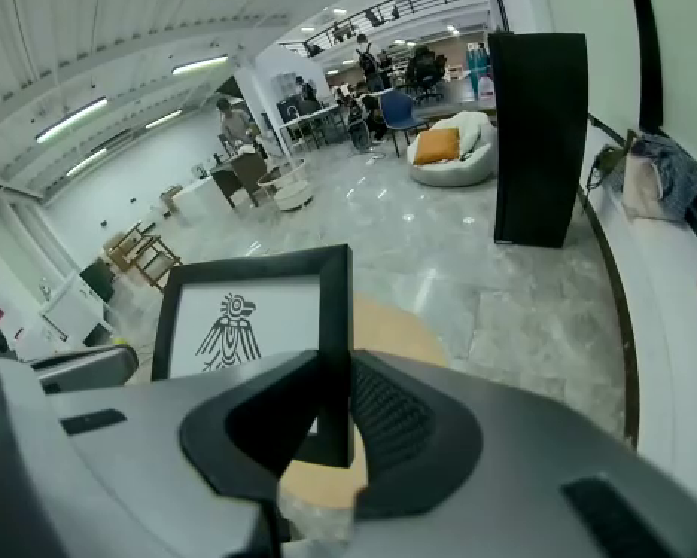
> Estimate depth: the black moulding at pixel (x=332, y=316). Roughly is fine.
0.1 m from the camera.
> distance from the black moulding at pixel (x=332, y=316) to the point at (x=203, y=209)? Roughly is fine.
Close to 4.6 m.
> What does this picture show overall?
A gripper holds a black-framed picture of a stylised bird above a round tan surface, in a bright, open room with a shiny tiled floor, chairs, desks and people in the background.
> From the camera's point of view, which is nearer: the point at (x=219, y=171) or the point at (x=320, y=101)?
Closer: the point at (x=219, y=171)
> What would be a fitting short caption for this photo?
Gripper holding a framed bird drawing
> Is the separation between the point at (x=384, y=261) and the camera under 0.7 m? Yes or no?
No
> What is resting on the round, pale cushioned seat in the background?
An orange pillow and a pale pillow
